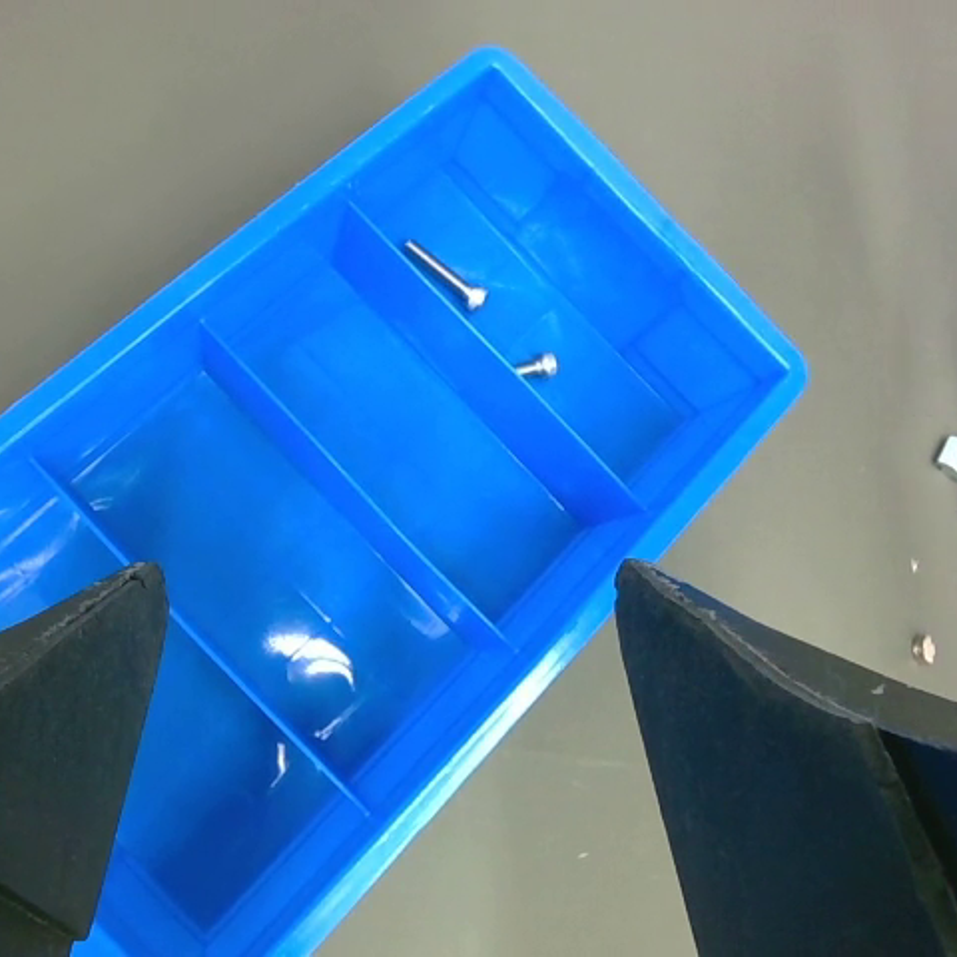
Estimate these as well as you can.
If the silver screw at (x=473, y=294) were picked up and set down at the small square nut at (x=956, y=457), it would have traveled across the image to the right.
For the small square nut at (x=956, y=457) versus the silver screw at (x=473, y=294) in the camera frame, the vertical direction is down.
